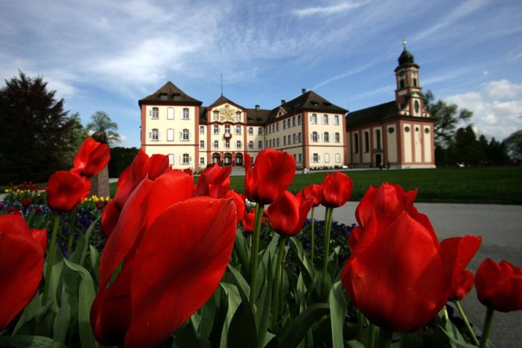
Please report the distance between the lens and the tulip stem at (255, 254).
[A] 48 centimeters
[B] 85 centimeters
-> [A]
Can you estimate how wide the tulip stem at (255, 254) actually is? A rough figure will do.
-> 1 centimeter
